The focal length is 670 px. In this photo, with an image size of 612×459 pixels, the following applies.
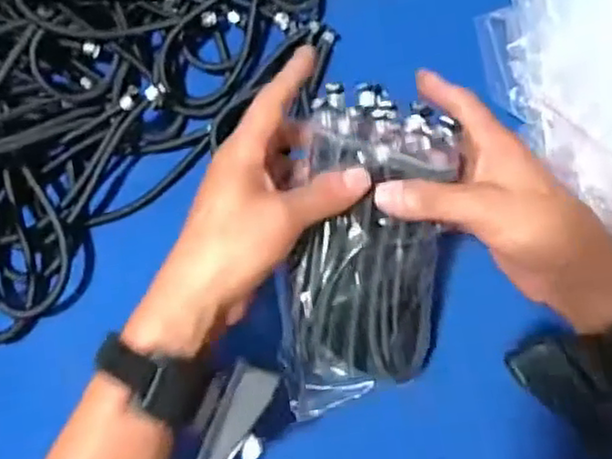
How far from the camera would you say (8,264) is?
53.0 cm

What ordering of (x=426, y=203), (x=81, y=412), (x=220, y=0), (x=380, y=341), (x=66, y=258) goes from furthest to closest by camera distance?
(x=220, y=0), (x=66, y=258), (x=380, y=341), (x=426, y=203), (x=81, y=412)

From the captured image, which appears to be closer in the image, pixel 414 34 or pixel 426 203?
pixel 426 203

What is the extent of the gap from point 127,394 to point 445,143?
0.721 ft

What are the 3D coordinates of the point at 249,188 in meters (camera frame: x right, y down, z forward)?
(-0.031, -0.023, 0.370)

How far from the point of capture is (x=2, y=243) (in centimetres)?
52.8

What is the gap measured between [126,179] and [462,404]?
326mm

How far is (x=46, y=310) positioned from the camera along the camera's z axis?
0.502 metres

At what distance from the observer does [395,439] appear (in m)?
0.511

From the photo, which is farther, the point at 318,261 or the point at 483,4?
the point at 483,4

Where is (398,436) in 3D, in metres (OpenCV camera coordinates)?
(0.070, 0.156, 0.512)

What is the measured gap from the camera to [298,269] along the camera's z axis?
40.8cm

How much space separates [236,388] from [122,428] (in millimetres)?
69

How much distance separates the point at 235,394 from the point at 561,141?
1.054 feet

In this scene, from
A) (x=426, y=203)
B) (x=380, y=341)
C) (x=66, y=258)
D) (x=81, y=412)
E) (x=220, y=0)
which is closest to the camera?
(x=81, y=412)

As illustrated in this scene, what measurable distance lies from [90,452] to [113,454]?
0.011 meters

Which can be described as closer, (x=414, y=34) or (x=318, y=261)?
(x=318, y=261)

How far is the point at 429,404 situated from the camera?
514 millimetres

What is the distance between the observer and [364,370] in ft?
1.413

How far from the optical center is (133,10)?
0.637m

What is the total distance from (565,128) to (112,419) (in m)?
0.390

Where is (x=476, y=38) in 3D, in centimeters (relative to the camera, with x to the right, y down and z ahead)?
(16.1, -18.0, 63.2)

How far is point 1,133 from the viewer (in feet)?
1.723
